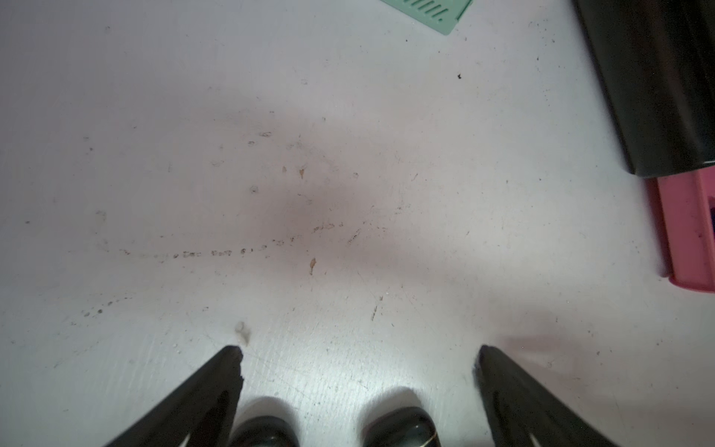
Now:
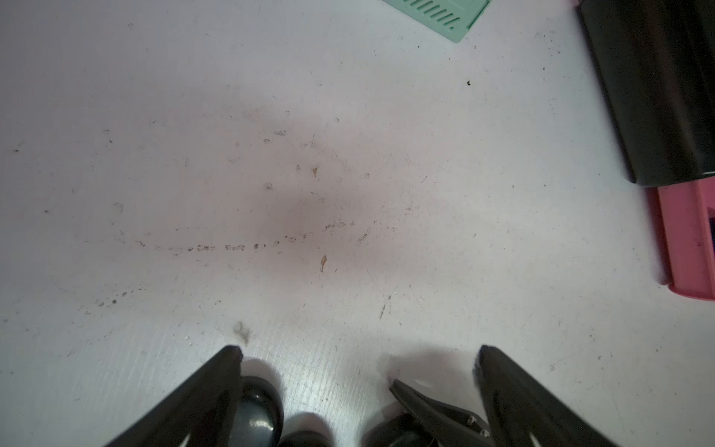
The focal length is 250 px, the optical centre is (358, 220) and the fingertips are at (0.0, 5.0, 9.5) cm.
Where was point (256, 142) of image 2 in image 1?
[240, 145]
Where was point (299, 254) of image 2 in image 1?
[288, 258]
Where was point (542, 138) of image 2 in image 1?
[536, 131]
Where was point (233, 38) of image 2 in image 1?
[214, 38]
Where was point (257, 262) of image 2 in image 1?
[244, 266]
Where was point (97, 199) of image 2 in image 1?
[78, 208]
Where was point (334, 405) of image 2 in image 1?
[327, 409]
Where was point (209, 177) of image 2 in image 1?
[192, 182]
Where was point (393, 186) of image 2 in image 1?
[383, 185]
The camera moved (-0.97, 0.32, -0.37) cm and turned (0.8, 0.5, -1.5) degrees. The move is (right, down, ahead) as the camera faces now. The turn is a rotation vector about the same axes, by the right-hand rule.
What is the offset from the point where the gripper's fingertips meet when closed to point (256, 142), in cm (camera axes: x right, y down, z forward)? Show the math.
In image 1: (240, 145)
Lens distortion: small
Without the rotation = (240, 145) rotated by (-0.8, -0.5, 1.5) degrees = (240, 145)
Parallax in x = 240 - 256 = -16 px
Pixels from centre = 240 - 358 = -118 px
Depth = (focal length * move right - pixels from centre * move ahead) / parallax = (250 * (-0.97) - (-118) * (-0.37)) / (-16) = (-242.5 - 43.66) / (-16) = -286.16 / (-16) = 17.9 cm
Right of the camera ≈ -7.3 cm
Down from the camera ≈ -5.2 cm
From the fingertips = (right, down, depth) - fingertips = (-7.3, -5.2, 17.9) - (0.0, 5.0, 9.5) = (-7.3, -10.2, 8.4) cm
Between the fingers? no
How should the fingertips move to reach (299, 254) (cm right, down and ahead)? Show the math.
In image 1: (288, 258)
Lens distortion: small
Without the rotation = (288, 258) rotated by (-0.8, -0.5, 1.5) degrees = (284, 260)
Parallax in x = 284 - 299 = -15 px
Pixels from centre = 284 - 358 = -74 px
Depth = (focal length * move right - pixels from centre * move ahead) / parallax = (250 * (-0.97) - (-74) * (-0.37)) / (-15) = (-242.5 - 27.38) / (-15) = -269.88 / (-15) = 18.0 cm
Right of the camera = (x - centre x) * depth / focal length = (299 - 358) * 18.0 / 250 = -4.2 cm
Down from the camera = (y - centre y) * depth / focal length = (254 - 220) * 18.0 / 250 = 2.4 cm
From the fingertips = (right, down, depth) - fingertips = (-4.2, 2.4, 18.0) - (0.0, 5.0, 9.5) = (-4.2, -2.6, 8.5) cm
Between the fingers? no
